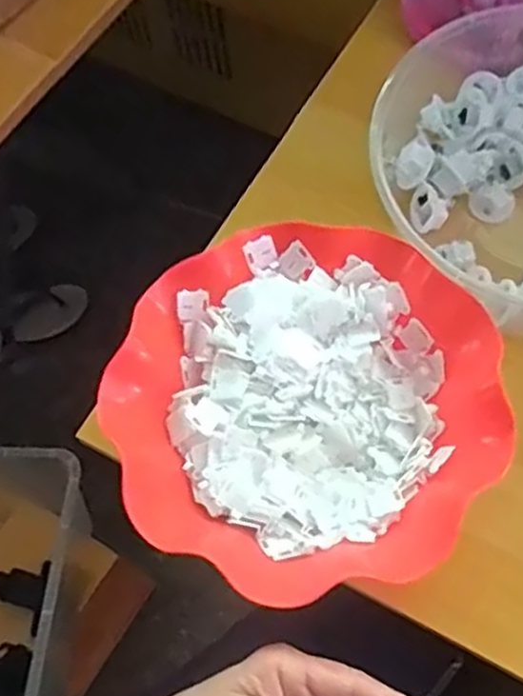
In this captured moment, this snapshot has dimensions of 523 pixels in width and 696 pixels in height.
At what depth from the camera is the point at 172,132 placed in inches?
47.02

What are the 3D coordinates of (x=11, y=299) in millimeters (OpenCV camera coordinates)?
(-384, -73, 1156)

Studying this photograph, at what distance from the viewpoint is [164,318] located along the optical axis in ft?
1.482

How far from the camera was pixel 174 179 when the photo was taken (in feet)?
3.984

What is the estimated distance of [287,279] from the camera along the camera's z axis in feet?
1.514

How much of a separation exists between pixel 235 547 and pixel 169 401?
103mm

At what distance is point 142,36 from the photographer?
3.684ft

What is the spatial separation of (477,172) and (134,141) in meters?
0.778

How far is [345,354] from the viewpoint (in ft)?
1.443

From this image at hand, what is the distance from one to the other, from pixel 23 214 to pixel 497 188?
86.4cm

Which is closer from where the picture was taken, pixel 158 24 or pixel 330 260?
pixel 330 260

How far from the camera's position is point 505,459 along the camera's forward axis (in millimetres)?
383

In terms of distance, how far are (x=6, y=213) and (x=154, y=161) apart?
24.6 centimetres

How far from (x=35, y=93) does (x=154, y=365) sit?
14.91 inches

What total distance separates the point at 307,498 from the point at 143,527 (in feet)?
0.328

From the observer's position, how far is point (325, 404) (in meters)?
0.434

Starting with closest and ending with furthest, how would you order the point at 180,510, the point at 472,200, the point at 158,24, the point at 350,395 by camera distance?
the point at 180,510 → the point at 350,395 → the point at 472,200 → the point at 158,24

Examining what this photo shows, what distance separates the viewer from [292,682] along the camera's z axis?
35.2 cm

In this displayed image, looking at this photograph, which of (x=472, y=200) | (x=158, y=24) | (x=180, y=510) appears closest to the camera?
(x=180, y=510)

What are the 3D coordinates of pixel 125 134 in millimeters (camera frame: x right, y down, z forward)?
(-210, -330, 1177)

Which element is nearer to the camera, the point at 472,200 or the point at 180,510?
the point at 180,510

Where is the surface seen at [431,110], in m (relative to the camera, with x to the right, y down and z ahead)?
(0.122, -0.169, 0.528)

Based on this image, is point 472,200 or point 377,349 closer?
point 377,349
